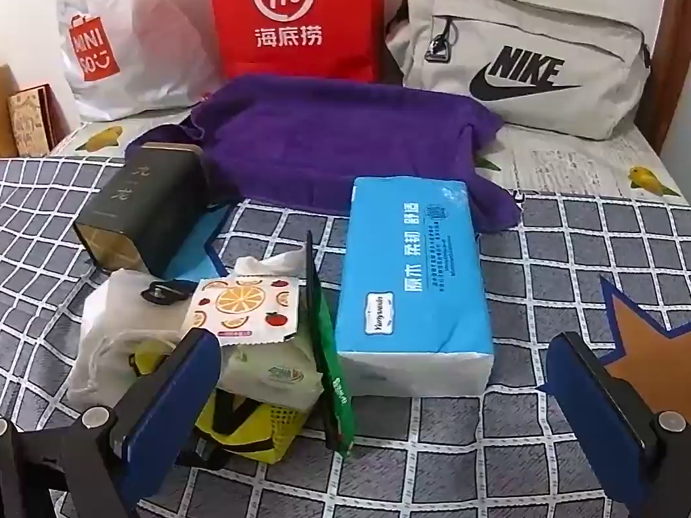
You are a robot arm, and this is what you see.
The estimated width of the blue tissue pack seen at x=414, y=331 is 8.4 centimetres.
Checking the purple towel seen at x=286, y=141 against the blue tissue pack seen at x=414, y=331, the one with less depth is the blue tissue pack.
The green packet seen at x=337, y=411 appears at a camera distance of 19.3 centimetres.
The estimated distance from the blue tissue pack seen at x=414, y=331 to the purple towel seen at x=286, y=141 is 31.4 centimetres.
